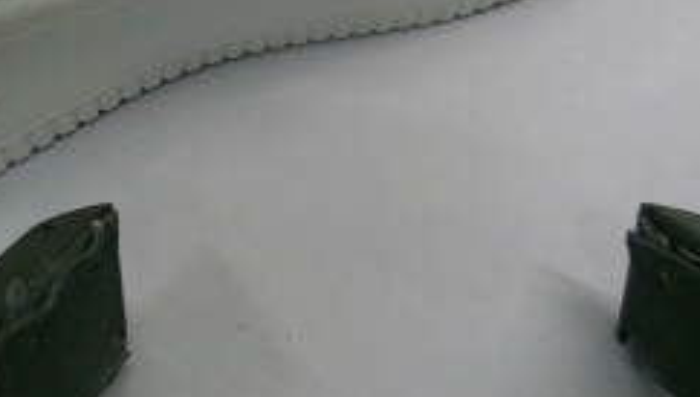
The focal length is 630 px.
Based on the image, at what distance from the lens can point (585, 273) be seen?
0.364 ft

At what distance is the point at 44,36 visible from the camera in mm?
110

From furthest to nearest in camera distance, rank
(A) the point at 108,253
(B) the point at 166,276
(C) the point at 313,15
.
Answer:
(C) the point at 313,15
(B) the point at 166,276
(A) the point at 108,253

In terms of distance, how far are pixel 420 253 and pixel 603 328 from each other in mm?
32

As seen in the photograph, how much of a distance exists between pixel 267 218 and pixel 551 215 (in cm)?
5.2

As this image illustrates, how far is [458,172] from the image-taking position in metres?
0.124

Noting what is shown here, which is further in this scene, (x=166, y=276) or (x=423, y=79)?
(x=423, y=79)

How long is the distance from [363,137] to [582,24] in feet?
0.215

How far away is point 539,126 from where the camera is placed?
133 millimetres

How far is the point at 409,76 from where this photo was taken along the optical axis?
0.141 meters

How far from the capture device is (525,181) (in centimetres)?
12.3

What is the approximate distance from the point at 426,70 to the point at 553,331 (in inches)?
2.57

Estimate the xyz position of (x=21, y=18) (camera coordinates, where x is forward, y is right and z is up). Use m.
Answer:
(0.105, -0.056, 0.031)

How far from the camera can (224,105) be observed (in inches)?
5.28

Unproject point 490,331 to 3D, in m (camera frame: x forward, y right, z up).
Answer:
(0.104, 0.023, -0.022)

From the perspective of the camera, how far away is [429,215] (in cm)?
11.7

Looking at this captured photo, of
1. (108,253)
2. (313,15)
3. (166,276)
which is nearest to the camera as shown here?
(108,253)

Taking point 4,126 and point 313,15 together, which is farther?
point 313,15

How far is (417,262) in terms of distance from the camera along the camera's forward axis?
111 mm

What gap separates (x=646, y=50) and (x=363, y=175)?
7.7cm

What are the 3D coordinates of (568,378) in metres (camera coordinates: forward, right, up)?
(0.099, 0.034, -0.028)

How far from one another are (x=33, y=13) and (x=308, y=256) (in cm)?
6.3

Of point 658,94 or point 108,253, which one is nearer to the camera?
point 108,253
